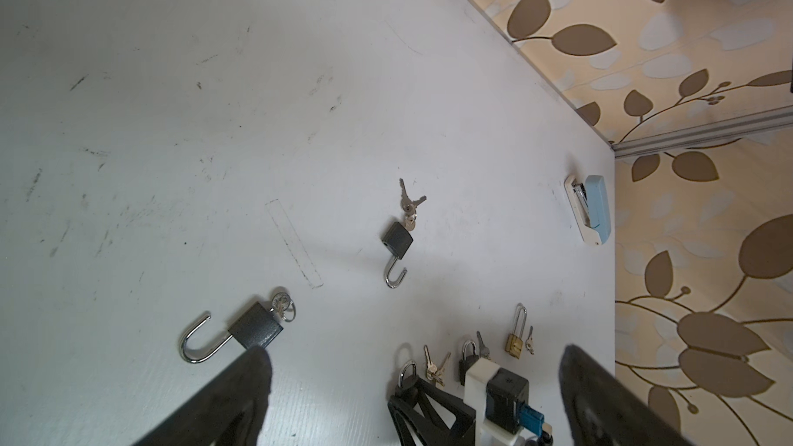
Input: Please say distance from gripper finger tip until the brass padlock at column 514, row 344. Answer in centimetres. No need to be exact. Don't use digits.
Output: Forty-two centimetres.
Input: Please say distance from gripper finger tip until the small dark padlock at column 398, row 239. Answer in centimetres. No need to be exact. Don't use digits.
Output: Twenty-four centimetres.
